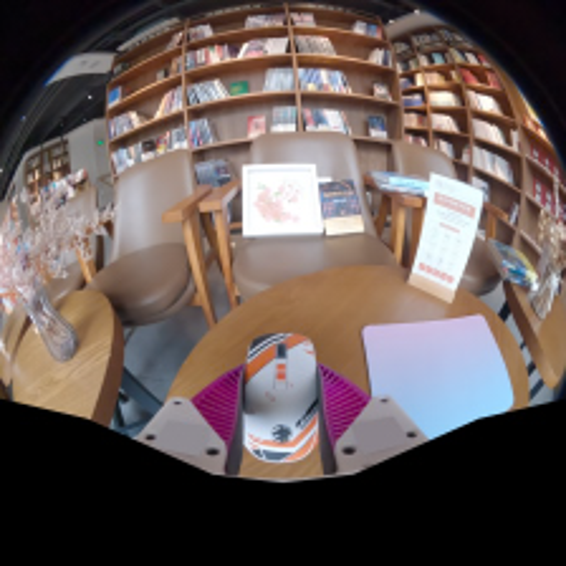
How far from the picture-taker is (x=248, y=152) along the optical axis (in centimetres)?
166.1

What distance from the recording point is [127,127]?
112.5 centimetres

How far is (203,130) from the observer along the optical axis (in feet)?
4.301

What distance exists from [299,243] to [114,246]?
33.82 inches

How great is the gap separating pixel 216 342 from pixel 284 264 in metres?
0.373

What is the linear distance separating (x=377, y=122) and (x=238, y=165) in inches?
50.41

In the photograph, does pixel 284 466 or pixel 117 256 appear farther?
pixel 117 256

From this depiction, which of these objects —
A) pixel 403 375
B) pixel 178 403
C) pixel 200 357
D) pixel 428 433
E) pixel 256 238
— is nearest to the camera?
pixel 178 403

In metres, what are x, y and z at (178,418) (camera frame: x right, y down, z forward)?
(-0.050, 0.065, 0.081)

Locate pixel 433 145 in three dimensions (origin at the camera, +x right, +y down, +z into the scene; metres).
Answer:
(1.988, -1.807, 1.944)

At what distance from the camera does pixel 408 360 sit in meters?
0.246

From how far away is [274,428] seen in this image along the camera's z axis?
12.0cm

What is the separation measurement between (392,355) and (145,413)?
87.6 cm

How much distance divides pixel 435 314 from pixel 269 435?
1.071ft

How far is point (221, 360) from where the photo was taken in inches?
10.77

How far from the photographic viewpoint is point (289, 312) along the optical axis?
0.340 meters

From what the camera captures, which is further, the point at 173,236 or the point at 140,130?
the point at 140,130

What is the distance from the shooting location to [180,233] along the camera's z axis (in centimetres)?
84.0

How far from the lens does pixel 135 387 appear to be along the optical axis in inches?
16.76

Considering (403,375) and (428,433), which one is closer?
(428,433)

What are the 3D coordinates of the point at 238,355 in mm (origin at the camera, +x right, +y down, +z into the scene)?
(-59, 97, 280)

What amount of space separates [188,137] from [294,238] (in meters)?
1.337

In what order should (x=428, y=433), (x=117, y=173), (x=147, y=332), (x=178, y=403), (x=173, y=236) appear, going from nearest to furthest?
(x=178, y=403)
(x=428, y=433)
(x=173, y=236)
(x=147, y=332)
(x=117, y=173)
